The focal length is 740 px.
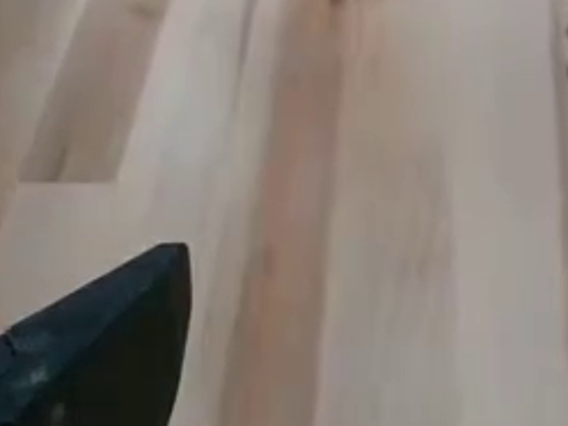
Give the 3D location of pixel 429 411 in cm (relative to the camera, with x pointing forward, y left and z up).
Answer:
(22.7, -4.4, -5.9)

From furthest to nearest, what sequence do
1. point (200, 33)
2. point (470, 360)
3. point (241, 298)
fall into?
point (200, 33) > point (241, 298) > point (470, 360)

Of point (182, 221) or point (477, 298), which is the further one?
point (182, 221)

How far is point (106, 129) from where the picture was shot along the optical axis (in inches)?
12.36

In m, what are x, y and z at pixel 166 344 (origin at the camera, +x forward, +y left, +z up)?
(0.095, 0.015, -0.016)

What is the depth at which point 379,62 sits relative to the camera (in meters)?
0.305

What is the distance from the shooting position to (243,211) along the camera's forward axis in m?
0.278

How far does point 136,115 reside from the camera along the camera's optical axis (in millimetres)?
315

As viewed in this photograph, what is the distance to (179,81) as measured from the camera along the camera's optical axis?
0.321 m

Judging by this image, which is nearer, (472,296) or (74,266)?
(472,296)

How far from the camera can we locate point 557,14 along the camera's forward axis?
11.83 inches

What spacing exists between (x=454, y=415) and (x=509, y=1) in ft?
0.590

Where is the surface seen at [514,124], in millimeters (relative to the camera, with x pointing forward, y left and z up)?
(275, -87, 33)

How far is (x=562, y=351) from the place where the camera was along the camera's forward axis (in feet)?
0.747

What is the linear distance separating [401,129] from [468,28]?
60 mm

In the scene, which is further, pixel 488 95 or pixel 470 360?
pixel 488 95

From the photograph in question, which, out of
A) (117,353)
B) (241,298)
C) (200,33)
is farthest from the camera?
(200,33)

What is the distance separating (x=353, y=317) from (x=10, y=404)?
0.624ft

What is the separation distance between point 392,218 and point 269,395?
2.92 inches

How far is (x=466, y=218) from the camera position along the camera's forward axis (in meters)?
0.258

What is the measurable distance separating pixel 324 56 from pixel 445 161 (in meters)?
0.075

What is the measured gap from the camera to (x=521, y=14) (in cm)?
30.4

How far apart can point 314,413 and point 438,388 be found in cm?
3.8
